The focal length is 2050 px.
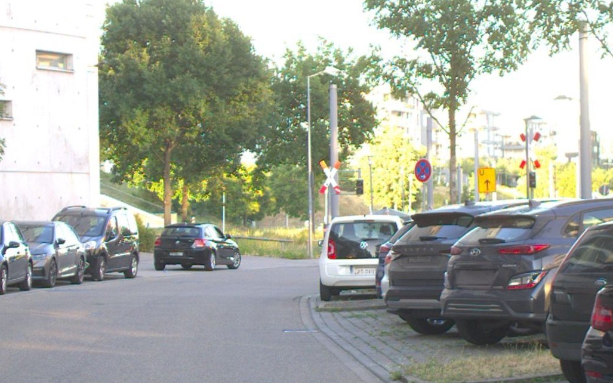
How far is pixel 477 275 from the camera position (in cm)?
2201

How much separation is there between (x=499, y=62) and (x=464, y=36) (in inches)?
37.6

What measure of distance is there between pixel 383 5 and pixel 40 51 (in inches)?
961

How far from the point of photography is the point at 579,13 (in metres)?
19.1

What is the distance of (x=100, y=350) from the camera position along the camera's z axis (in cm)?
2271

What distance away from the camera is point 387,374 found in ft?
64.1

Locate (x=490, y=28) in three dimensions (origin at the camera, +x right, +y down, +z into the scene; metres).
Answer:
(2.97, -2.61, 33.29)

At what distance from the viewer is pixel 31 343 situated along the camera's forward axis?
77.4 feet

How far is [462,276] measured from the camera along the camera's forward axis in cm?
2244

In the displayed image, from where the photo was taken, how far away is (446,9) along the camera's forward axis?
116ft

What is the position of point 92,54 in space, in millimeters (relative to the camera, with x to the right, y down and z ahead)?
(-6303, -4014, 60293)

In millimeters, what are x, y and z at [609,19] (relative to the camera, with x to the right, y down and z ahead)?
(2842, -1601, 19414)

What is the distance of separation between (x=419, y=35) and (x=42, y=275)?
1168 centimetres

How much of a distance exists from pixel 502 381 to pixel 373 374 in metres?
2.40

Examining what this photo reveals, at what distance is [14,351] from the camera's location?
22.4 metres

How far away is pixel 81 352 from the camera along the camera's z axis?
73.6ft
